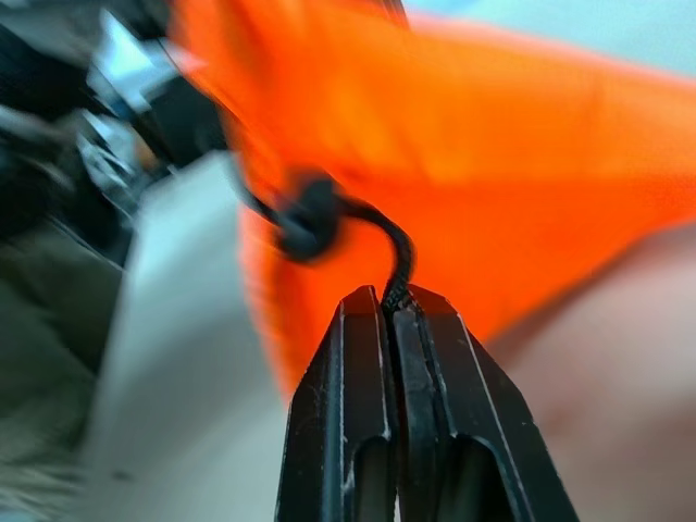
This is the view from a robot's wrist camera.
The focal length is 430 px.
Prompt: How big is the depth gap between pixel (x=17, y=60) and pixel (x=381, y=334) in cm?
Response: 15.1cm.

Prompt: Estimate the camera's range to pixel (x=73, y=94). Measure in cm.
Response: 24.2cm.

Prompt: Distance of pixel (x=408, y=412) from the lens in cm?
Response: 6.1cm.

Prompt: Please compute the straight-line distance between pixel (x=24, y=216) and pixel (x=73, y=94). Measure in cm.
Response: 8.8cm.

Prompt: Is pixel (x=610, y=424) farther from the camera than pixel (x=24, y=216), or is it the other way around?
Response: Pixel (x=24, y=216).

